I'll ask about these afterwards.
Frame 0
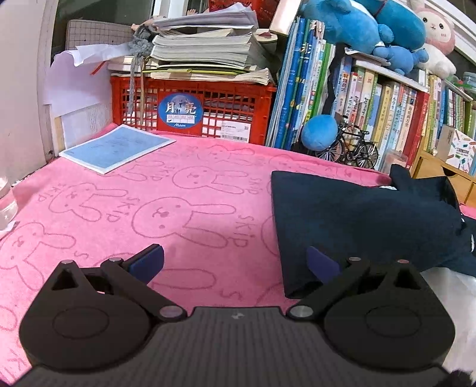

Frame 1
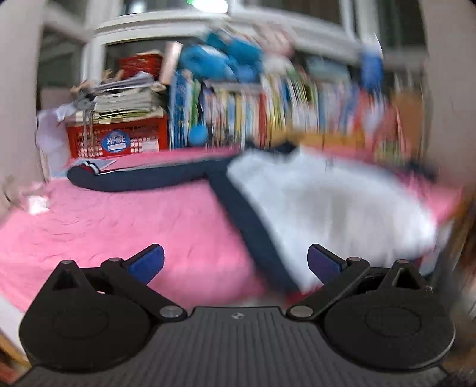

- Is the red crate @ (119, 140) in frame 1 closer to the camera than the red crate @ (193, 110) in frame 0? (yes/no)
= no
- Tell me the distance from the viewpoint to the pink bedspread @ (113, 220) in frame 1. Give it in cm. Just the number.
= 29.1
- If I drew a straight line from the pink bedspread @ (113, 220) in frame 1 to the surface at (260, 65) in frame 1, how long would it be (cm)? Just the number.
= 70.7
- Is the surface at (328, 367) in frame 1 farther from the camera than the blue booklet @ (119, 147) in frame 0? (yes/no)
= no
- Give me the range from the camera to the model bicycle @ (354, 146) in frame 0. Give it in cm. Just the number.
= 42.5
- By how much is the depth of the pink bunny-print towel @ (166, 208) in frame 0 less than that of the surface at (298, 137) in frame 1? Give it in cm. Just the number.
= 58.3
